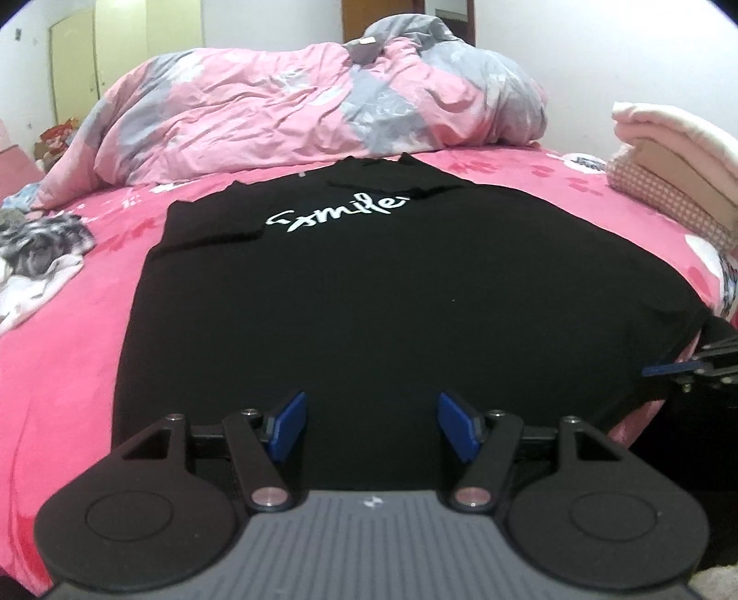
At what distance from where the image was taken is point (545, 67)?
4.135ft

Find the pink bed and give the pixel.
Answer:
(69, 369)

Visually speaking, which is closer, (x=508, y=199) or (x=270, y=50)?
(x=508, y=199)

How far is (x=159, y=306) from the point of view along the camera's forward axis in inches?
9.27

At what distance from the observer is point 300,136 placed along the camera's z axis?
601mm

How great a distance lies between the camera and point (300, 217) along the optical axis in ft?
1.215

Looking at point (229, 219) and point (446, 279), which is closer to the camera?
point (446, 279)

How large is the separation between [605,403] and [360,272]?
19.6 cm

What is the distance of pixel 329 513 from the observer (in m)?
0.057

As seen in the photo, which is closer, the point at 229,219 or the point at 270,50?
the point at 229,219

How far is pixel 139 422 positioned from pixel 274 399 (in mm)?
80

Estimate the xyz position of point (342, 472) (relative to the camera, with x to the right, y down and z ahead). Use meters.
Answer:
(-0.012, 0.067, 0.134)

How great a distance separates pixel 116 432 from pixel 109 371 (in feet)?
0.197

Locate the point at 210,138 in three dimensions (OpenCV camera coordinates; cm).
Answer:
(-36.4, -39.9, 64.1)

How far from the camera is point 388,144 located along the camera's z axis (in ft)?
2.037

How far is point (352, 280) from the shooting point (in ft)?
0.837

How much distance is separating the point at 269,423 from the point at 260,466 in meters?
0.031

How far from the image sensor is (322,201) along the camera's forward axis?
422 millimetres
